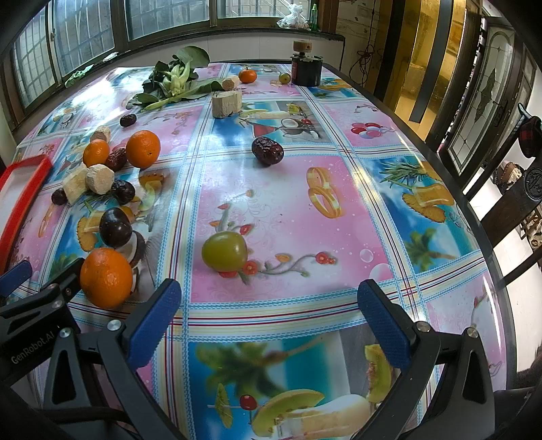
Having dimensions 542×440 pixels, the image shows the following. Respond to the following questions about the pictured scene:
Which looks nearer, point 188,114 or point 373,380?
point 373,380

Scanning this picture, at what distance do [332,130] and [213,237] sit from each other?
0.589 feet

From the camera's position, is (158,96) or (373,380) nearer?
(373,380)

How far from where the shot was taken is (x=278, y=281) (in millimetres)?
111

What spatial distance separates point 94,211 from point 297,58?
0.363 metres

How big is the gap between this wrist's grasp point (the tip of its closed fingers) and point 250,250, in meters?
0.024

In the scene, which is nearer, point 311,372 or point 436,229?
point 311,372

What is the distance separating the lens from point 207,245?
4.19 inches

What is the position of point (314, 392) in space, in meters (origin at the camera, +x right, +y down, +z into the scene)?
(0.022, 0.083, 0.075)

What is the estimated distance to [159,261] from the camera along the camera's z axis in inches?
4.54

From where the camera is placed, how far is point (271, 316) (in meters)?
0.100

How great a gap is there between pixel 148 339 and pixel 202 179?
0.123 m

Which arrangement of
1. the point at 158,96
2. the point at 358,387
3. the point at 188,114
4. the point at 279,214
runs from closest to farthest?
the point at 358,387 < the point at 279,214 < the point at 188,114 < the point at 158,96

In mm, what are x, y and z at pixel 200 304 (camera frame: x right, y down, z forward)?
(-36, 44, 102)

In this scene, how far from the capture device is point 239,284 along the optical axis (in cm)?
11.0

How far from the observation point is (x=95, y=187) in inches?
5.25

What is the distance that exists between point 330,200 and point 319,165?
4.1cm

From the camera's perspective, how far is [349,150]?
0.185 meters

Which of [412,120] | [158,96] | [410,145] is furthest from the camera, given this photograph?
[412,120]

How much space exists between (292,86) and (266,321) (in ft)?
1.172

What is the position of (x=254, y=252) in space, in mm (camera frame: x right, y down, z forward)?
(-8, 17, 121)

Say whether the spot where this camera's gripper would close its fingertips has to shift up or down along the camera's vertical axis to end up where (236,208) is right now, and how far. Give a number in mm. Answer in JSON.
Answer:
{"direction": "up", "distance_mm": 46}

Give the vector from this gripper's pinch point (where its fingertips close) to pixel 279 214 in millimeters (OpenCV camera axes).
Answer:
(6, -42, 8)

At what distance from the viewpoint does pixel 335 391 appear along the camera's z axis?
74 mm

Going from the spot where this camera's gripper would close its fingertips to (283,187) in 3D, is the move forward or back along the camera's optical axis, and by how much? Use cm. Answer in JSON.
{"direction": "forward", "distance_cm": 2.3}

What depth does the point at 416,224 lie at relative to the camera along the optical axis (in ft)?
0.438

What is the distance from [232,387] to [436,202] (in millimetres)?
205
